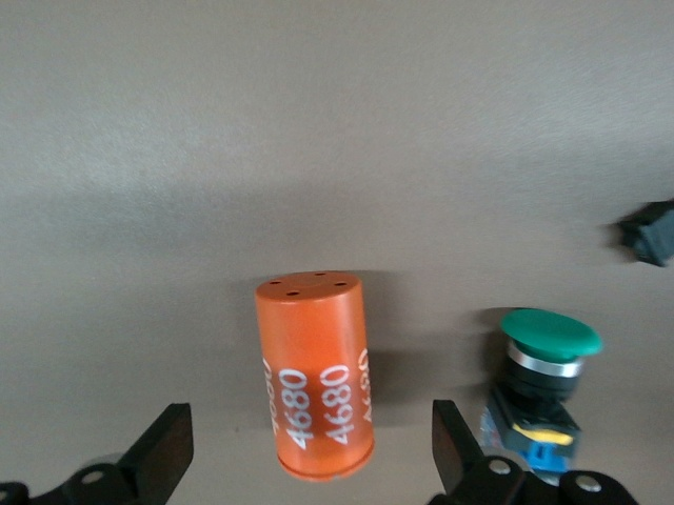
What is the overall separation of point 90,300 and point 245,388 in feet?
0.299

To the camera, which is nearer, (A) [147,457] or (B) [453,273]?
(A) [147,457]

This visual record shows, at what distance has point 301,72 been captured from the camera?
0.575 ft

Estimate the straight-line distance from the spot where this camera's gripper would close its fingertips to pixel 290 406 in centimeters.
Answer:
1.0

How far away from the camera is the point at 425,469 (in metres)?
0.211

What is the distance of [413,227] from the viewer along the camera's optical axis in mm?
186

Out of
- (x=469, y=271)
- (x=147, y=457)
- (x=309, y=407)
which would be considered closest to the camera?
(x=147, y=457)

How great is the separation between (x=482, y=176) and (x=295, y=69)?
0.307ft

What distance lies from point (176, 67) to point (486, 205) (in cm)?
15.0

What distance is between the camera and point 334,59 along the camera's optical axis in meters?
0.173

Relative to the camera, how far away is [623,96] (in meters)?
0.167

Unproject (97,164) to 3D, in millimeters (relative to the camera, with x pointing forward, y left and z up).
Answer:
(191, 114, 44)

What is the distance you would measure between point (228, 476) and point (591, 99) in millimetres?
254

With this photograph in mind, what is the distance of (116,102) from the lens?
0.184 m

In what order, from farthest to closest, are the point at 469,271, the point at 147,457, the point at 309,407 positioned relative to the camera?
the point at 469,271, the point at 309,407, the point at 147,457

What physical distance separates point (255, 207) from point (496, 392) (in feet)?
0.468

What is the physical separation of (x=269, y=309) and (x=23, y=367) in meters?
0.156

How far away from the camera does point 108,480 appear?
10.2 centimetres

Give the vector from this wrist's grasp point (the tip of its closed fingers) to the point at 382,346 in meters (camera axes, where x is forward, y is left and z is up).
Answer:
(0.035, -0.031, 0.018)

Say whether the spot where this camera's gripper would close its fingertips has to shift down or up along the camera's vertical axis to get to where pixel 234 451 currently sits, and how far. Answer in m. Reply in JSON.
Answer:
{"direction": "down", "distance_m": 0.042}

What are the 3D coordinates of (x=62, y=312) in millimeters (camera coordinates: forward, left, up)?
(208, 143, -29)

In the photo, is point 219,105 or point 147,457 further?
point 219,105

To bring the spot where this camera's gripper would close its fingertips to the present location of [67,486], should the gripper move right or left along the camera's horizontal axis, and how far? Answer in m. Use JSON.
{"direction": "left", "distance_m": 0.057}

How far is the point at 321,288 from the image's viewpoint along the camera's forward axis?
0.169 meters

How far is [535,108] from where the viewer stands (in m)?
0.171

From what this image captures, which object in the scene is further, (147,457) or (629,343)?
(629,343)

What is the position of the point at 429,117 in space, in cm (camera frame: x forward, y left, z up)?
(17.5, -3.8, 6.0)
